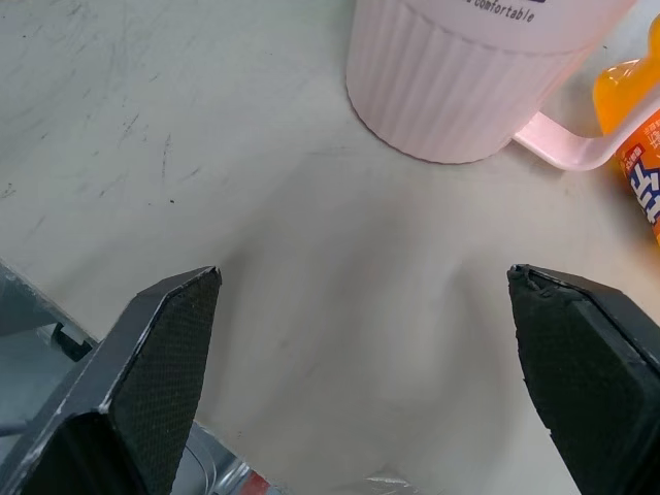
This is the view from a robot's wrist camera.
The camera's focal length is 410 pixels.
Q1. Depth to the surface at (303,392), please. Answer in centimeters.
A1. Roughly 11.0 centimeters

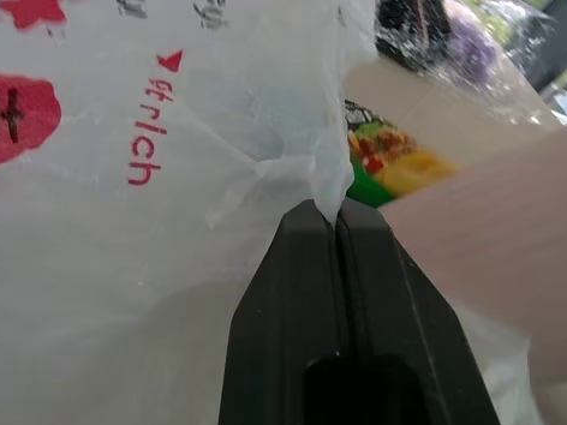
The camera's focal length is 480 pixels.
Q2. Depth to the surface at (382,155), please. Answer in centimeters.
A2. Roughly 29.7 centimeters

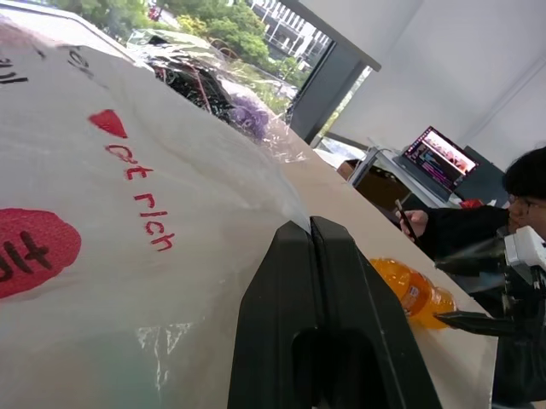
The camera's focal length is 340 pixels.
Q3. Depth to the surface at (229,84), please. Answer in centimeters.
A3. Roughly 56.9 centimeters

